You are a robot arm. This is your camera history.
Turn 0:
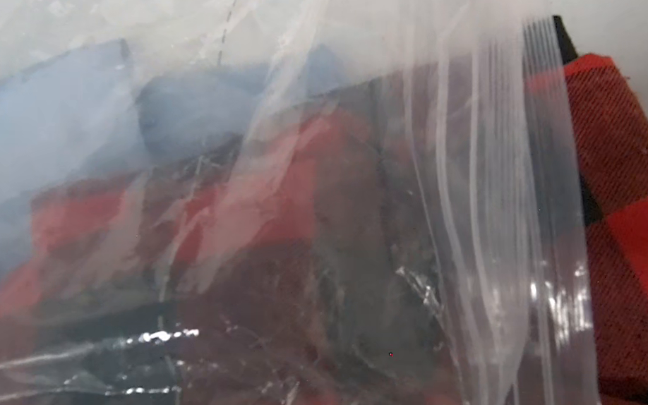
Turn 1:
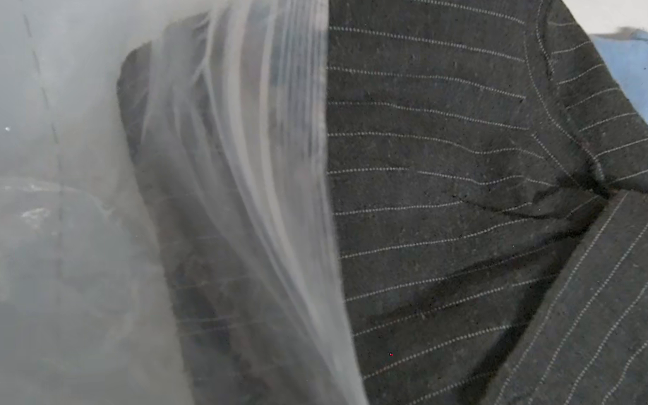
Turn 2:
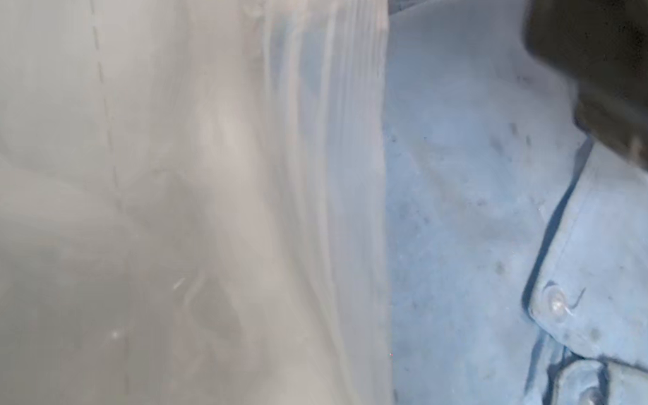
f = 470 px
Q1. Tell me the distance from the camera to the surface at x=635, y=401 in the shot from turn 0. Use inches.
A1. 4.1 inches, roughly.

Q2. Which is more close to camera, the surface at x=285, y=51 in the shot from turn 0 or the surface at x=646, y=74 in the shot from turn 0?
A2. The surface at x=646, y=74 in the shot from turn 0 is closer.

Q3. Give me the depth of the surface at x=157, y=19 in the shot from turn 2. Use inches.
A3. Somewhere near 6.6 inches.

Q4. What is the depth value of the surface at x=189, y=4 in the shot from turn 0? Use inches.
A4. About 7.7 inches.

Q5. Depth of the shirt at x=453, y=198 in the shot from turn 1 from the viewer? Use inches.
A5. Maybe 6.2 inches.

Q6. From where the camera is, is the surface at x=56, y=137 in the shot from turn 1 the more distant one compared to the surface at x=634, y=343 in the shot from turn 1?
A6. Yes

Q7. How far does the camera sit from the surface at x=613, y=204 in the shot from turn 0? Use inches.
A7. 4.9 inches, roughly.

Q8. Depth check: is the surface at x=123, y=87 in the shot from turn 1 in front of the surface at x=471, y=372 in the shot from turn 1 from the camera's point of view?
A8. No

